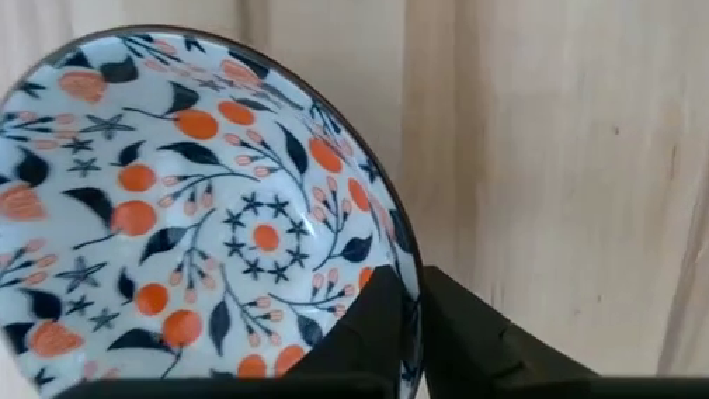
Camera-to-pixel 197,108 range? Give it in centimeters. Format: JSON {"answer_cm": 13.4}
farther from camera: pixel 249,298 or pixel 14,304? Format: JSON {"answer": "pixel 249,298"}
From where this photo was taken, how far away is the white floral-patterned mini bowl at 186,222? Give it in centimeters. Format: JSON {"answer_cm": 15.8}
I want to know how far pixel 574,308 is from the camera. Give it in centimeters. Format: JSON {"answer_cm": 15.1}
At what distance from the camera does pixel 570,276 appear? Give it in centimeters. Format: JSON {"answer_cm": 14.9}
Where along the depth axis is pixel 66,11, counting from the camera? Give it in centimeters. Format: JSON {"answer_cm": 15.7}
